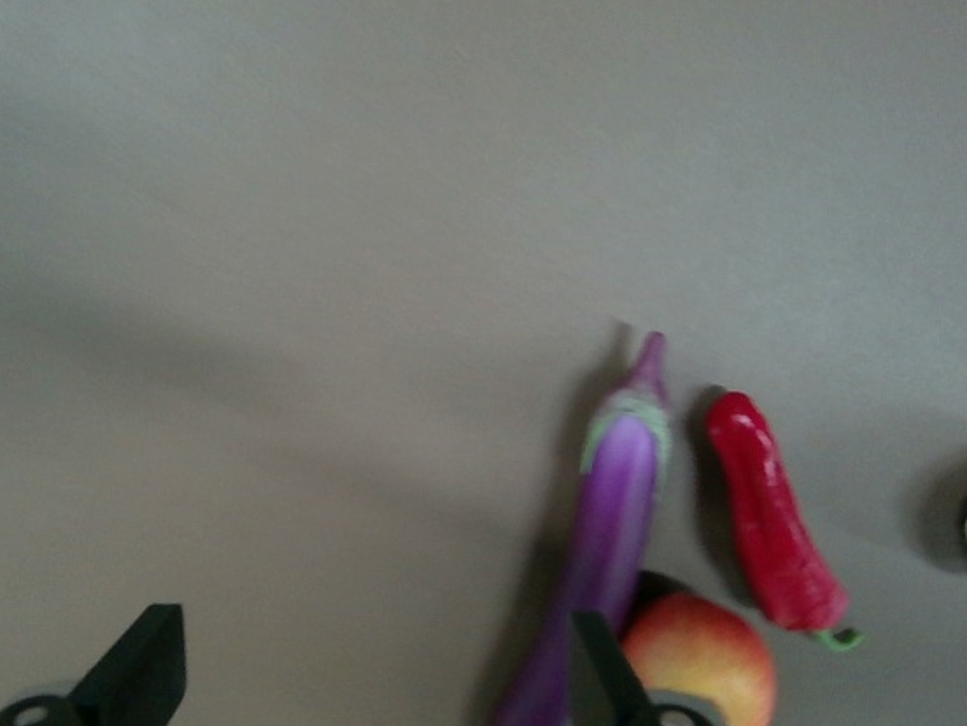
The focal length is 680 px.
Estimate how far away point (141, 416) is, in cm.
32.8
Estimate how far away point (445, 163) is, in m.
0.304
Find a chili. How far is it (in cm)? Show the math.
Pixel: (768, 519)
Edge pixels: (733, 536), (798, 506)
Size in pixels = sqrt((798 - 733)^2 + (536 - 506)^2) = 72 px
Actual size ≈ 3.3 cm
Distance from the camera = focal length * actual size / size in pixels = 680 * 3.3 / 72 = 31.2 cm
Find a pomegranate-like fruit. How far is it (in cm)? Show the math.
Pixel: (701, 670)
Edge pixels: (632, 619), (776, 698)
Size in pixels = sqrt((776 - 632)^2 + (698 - 619)^2) = 164 px
Actual size ≈ 7.5 cm
Distance from the camera = focal length * actual size / size in pixels = 680 * 7.5 / 164 = 31.1 cm
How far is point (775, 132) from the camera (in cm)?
30.7
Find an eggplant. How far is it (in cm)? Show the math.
Pixel: (615, 565)
Edge pixels: (569, 547), (640, 570)
Size in pixels = sqrt((640 - 569)^2 + (570 - 547)^2) = 75 px
Actual size ≈ 3.5 cm
Distance from the camera = focal length * actual size / size in pixels = 680 * 3.5 / 75 = 31.7 cm
